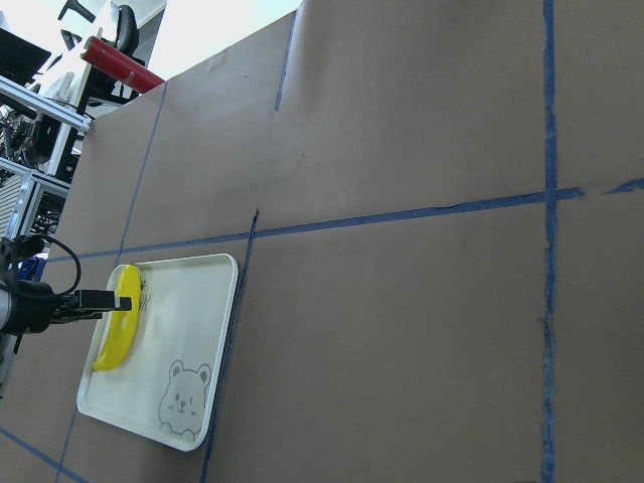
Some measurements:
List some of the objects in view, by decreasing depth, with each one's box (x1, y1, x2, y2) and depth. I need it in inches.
- red cylinder: [80, 36, 164, 94], 45.0 in
- yellow banana: [93, 265, 141, 371], 30.2 in
- white tray: [76, 255, 237, 451], 26.9 in

